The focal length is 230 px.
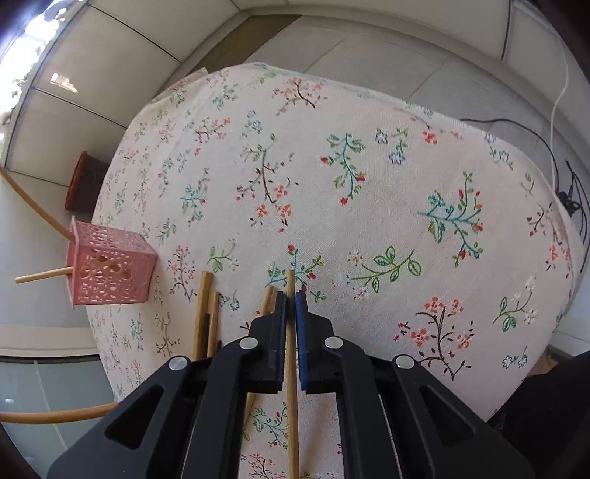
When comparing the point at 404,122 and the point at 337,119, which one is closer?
the point at 404,122

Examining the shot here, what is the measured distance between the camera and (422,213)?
11.9 centimetres

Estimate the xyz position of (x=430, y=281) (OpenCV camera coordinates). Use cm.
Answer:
(8.1, 2.2, 11.3)

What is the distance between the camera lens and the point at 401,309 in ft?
0.389

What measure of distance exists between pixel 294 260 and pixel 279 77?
0.182 m

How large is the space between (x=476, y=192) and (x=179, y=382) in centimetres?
17.4

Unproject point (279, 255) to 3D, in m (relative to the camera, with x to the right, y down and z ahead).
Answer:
(-0.008, 0.009, 0.158)

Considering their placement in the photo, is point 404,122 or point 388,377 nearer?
point 388,377

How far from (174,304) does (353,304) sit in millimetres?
173

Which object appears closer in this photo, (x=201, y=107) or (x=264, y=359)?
(x=264, y=359)

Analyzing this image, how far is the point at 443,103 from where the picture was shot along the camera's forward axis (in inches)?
13.17

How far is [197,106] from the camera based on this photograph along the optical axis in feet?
0.789

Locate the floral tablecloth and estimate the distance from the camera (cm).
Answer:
(368,184), 13.6 cm

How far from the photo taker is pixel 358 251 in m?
0.135

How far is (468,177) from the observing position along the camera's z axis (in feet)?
0.348

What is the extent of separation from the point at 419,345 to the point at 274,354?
9.1 centimetres

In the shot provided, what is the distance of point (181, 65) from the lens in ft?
2.419

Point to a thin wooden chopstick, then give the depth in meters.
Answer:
(291, 369), 0.132 meters

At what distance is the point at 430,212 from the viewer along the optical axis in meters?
0.117
